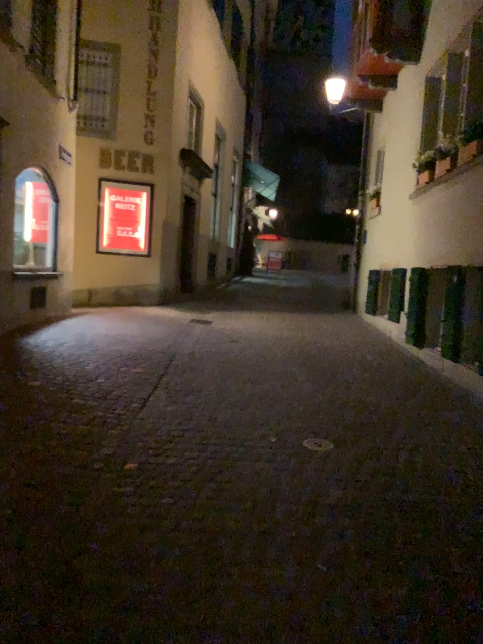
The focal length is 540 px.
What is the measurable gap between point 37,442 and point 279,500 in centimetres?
155

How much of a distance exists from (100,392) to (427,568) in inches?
119

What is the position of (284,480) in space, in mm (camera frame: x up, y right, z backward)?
(-945, 250, -3076)

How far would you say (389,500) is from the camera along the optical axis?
2873mm

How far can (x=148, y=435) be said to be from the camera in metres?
3.71

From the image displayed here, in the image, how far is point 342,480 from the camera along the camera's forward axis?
312cm

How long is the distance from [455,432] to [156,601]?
9.28 ft

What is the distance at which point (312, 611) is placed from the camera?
195 cm

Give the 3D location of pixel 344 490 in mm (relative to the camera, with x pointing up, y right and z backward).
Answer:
(-974, 578, -2990)

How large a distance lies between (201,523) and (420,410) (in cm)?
264

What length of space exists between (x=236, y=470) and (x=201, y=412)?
1.08m

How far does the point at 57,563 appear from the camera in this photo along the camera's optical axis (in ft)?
7.21

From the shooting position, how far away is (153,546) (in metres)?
2.35

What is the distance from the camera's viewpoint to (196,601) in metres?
2.02

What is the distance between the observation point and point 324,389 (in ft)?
16.3

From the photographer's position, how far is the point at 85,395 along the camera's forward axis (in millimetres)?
4492

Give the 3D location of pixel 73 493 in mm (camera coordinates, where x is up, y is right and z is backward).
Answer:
(-927, -872, -2803)
